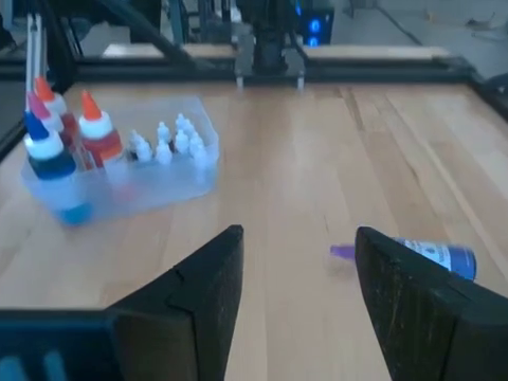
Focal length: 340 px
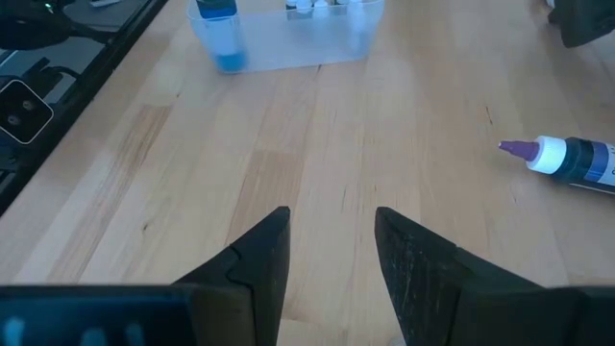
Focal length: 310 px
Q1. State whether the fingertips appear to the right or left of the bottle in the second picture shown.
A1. Left

